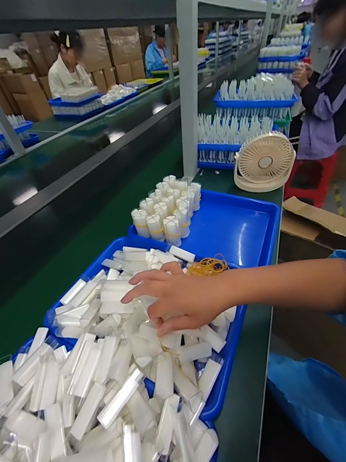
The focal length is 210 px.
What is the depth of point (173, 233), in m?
0.463
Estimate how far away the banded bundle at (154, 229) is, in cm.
49.5
